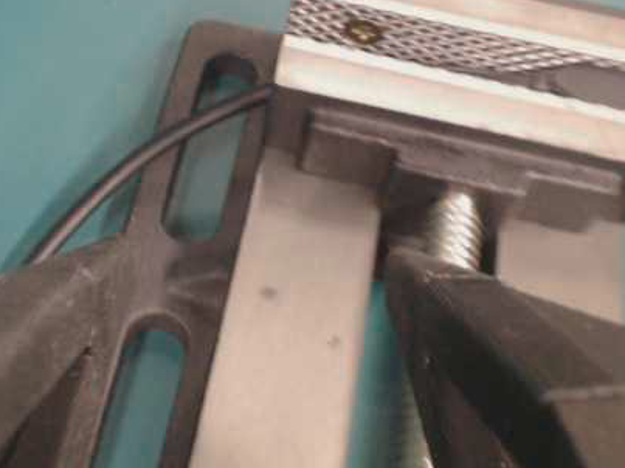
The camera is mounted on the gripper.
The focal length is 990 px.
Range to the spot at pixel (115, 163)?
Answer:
Roughly 29.4cm.
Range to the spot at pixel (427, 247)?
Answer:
Roughly 24.8cm.
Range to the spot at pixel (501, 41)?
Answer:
Roughly 27.3cm.
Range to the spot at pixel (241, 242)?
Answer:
Roughly 25.5cm.
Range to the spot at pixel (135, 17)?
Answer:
Roughly 32.5cm.
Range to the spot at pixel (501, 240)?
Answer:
Roughly 27.0cm.
